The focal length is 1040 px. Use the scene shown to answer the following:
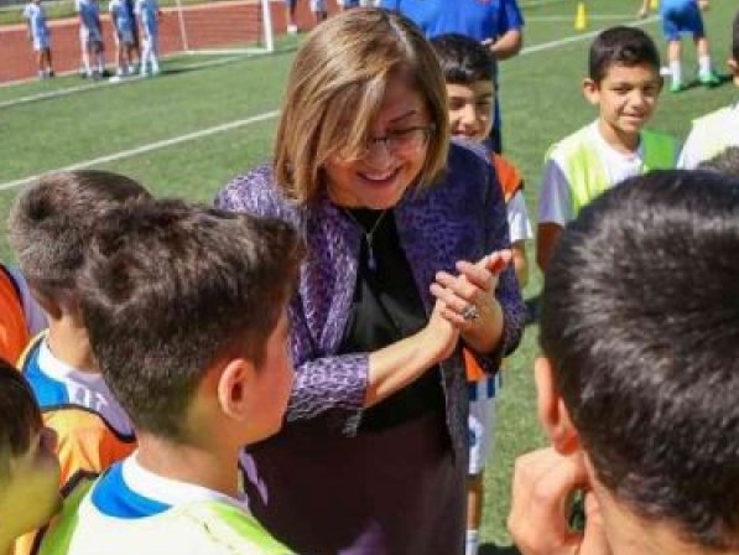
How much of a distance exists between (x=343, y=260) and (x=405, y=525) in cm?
70

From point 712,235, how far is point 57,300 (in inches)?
75.3

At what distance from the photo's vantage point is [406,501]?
262 cm

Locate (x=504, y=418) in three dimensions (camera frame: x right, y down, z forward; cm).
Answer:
(68, 71, 525)

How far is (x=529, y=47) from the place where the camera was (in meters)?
20.8

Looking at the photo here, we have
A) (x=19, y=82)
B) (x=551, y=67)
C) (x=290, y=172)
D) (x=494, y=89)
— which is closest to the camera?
(x=290, y=172)

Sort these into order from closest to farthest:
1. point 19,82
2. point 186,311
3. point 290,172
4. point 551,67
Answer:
point 186,311, point 290,172, point 551,67, point 19,82

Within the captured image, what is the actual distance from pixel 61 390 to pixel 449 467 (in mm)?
1016

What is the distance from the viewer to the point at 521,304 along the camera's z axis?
2800 mm

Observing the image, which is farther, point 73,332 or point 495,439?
point 495,439

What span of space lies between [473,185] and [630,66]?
1.85m

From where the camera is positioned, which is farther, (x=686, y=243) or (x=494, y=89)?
(x=494, y=89)

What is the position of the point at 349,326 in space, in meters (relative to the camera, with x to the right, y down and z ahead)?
(-0.05, 0.12, 2.53)

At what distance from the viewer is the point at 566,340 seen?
4.00ft

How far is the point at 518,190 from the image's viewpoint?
14.6ft

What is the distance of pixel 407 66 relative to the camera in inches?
94.9

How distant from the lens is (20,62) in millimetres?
26220

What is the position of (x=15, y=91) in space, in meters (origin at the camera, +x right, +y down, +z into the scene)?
(-6.97, -3.66, 20.43)

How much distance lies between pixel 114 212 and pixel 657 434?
1066 mm

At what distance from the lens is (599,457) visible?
1232 mm

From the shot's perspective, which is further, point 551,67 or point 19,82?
point 19,82

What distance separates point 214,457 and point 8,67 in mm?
25470

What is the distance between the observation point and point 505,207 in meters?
2.87
